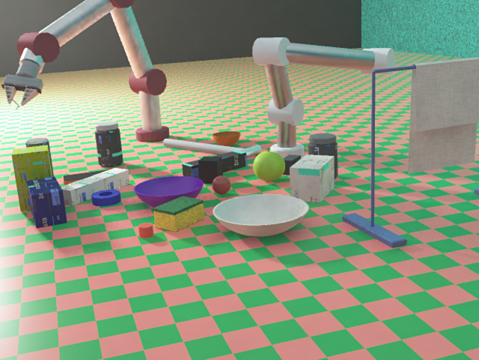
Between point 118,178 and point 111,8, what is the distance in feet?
2.023

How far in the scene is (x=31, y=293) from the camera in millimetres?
940

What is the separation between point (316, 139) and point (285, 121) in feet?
0.733

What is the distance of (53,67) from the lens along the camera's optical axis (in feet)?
14.938

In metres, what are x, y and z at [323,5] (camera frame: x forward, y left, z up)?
(5.077, -0.703, 1.454)

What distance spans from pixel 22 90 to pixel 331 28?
3870mm

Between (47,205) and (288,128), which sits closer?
(47,205)

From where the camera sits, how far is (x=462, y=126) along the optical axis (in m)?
1.142

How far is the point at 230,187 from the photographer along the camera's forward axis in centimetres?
142.8

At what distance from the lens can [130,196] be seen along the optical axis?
4.602ft

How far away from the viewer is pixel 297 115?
1.614 metres

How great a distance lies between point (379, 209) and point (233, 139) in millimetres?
703

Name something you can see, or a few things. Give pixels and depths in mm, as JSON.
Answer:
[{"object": "cylinder", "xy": [146, 230], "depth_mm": 1138}]

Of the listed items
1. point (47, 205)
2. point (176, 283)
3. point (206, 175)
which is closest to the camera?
point (176, 283)

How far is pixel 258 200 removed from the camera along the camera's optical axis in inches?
48.35

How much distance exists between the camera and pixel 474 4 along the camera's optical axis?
3.830 m

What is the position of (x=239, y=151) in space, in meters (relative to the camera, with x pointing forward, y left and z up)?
(1.613, 0.001, 0.075)

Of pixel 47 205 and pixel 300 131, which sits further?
pixel 300 131
